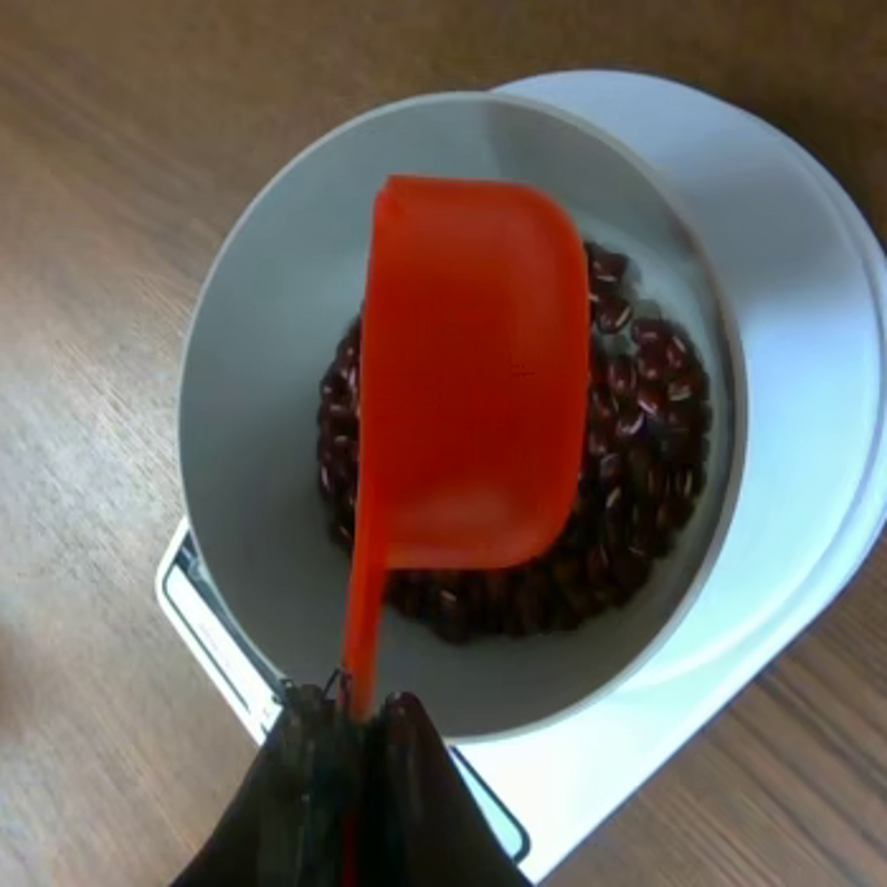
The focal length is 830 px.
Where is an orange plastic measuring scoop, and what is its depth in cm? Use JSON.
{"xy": [472, 371], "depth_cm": 9.8}
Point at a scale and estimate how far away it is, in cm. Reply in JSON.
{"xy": [771, 216], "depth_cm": 16.2}
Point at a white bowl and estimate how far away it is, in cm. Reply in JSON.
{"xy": [495, 685], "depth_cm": 16.3}
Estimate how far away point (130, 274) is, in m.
0.328
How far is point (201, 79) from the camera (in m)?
0.310
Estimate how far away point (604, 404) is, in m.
0.172
